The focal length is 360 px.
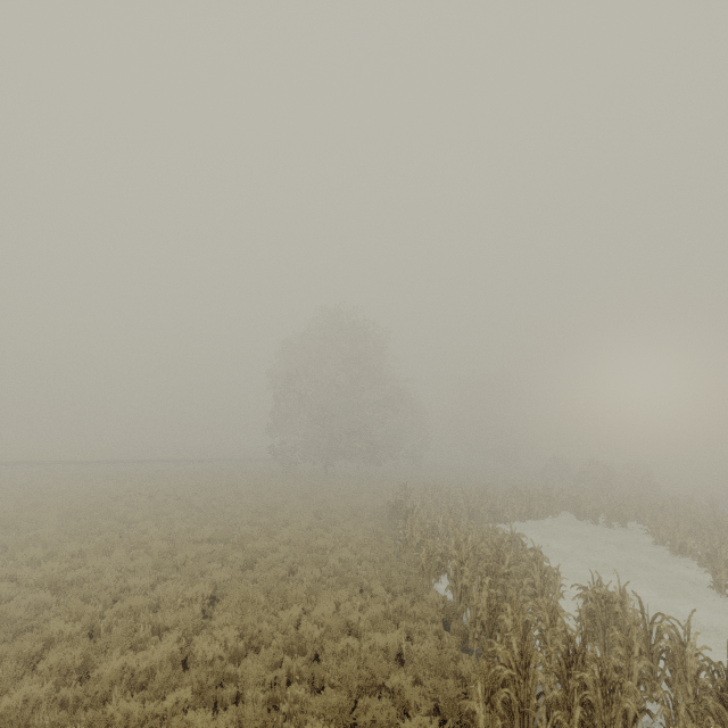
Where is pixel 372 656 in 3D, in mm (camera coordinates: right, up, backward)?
(175, -6019, -7480)

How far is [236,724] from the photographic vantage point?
5.67 meters

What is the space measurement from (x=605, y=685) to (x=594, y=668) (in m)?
0.21

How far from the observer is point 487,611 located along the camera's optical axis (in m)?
7.96

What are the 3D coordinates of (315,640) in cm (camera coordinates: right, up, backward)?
(-110, -631, -830)

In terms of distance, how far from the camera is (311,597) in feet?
33.1

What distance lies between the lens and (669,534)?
18125mm

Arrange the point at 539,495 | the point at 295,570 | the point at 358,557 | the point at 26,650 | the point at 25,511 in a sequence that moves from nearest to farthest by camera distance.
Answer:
1. the point at 26,650
2. the point at 295,570
3. the point at 358,557
4. the point at 25,511
5. the point at 539,495

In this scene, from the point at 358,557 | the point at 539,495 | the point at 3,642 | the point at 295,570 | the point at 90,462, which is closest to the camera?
the point at 3,642

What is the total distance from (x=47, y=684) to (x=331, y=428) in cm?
3002

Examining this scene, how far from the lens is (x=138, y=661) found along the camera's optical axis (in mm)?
6891

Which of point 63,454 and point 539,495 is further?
point 63,454

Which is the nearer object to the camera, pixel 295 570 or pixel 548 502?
pixel 295 570

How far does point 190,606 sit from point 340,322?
29.6m

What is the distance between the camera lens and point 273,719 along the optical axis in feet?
18.4

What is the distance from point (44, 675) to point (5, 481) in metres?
24.7

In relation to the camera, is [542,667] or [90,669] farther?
[542,667]

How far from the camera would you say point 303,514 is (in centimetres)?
2005

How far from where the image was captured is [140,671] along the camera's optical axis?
6.60 meters
